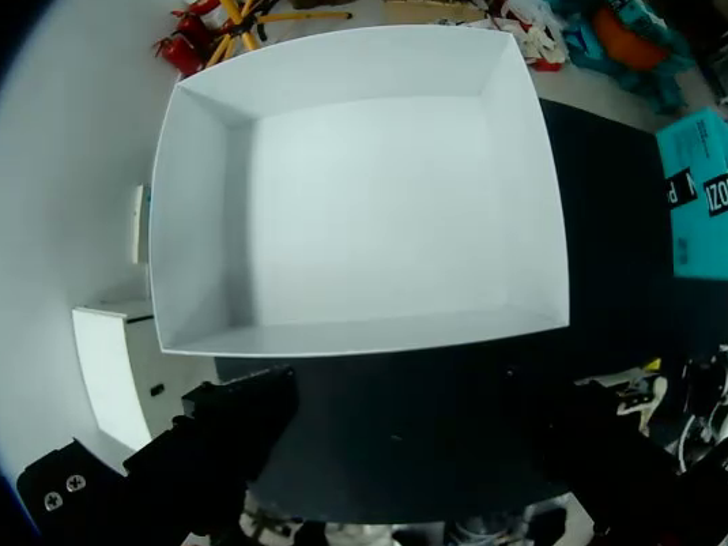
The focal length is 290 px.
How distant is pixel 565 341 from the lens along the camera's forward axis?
0.32 metres

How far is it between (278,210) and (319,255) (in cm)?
8.2

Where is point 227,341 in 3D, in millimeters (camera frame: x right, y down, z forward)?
(-144, 70, 272)

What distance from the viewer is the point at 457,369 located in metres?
0.33

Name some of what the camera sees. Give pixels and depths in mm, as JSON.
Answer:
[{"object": "box", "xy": [365, 198], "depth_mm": 343}]

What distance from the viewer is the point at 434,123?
1.086 feet

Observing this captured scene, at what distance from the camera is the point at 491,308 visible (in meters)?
0.32

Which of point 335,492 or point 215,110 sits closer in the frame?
point 215,110

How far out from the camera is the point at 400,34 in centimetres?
20.9

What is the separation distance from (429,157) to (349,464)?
439mm

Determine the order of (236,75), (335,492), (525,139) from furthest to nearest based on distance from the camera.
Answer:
(335,492) > (236,75) > (525,139)

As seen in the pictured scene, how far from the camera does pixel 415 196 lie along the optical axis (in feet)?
1.10

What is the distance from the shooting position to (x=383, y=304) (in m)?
0.34

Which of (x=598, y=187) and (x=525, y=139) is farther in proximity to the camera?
(x=598, y=187)

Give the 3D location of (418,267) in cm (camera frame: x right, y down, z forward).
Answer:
(6.4, -0.6, 33.7)

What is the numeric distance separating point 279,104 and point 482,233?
318 mm

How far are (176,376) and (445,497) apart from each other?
130.0cm

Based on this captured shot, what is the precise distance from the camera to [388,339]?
0.767 ft
